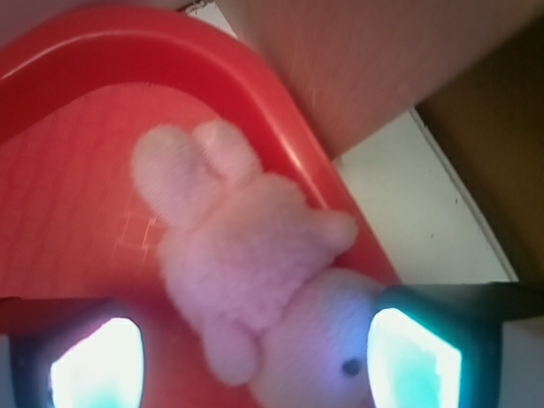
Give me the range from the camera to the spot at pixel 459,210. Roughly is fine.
Roughly 12 cm.

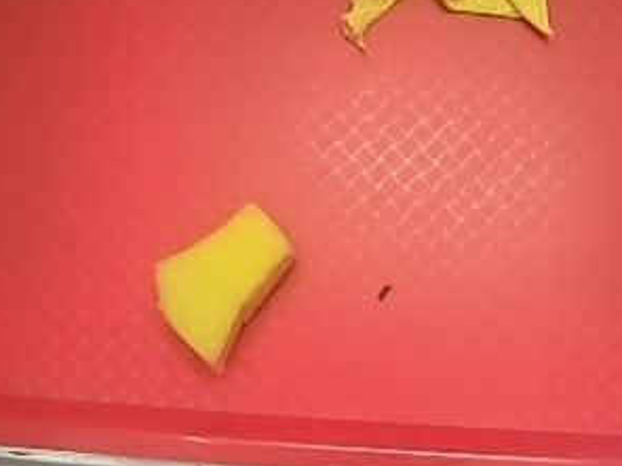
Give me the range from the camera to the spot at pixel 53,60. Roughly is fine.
Roughly 31 cm.

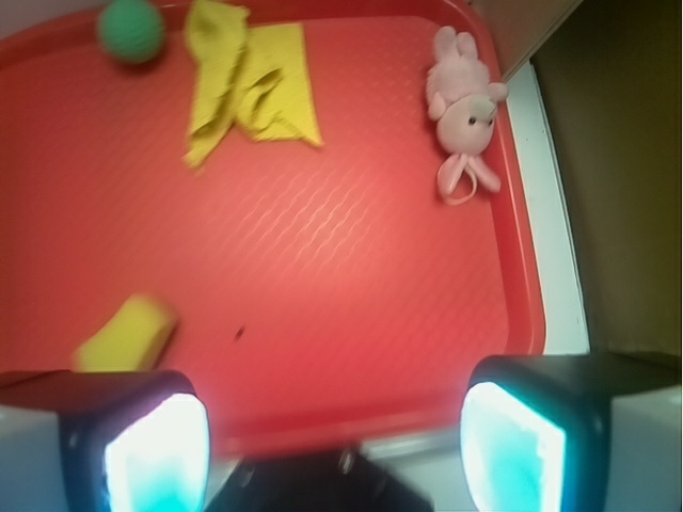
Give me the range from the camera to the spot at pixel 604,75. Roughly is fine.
Roughly 20 cm.

